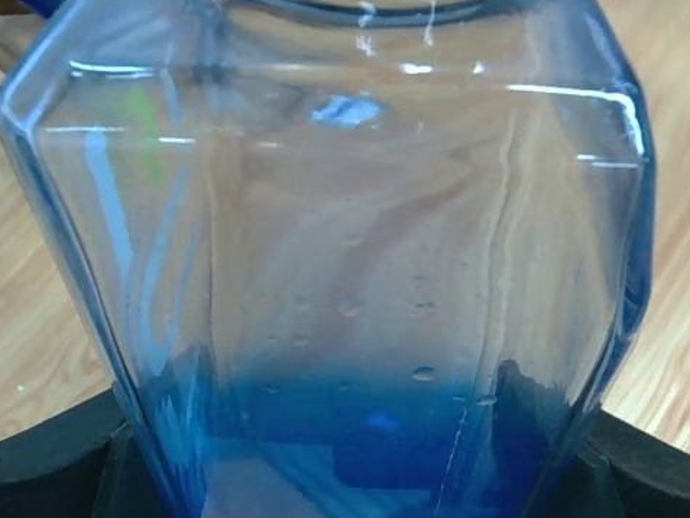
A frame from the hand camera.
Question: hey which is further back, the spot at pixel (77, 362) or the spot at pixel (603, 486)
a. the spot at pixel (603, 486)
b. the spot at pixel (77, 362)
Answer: b. the spot at pixel (77, 362)

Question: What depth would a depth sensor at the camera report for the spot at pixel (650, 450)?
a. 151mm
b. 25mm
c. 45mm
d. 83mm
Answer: d. 83mm

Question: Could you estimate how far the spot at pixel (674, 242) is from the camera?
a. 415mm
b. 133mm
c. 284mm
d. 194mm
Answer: a. 415mm

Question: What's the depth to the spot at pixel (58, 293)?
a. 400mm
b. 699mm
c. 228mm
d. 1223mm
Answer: a. 400mm

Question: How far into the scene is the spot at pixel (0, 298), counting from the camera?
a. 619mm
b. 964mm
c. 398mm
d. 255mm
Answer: c. 398mm

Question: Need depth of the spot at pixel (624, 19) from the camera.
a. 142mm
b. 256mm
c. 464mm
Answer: c. 464mm

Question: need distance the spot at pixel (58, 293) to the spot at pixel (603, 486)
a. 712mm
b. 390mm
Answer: b. 390mm

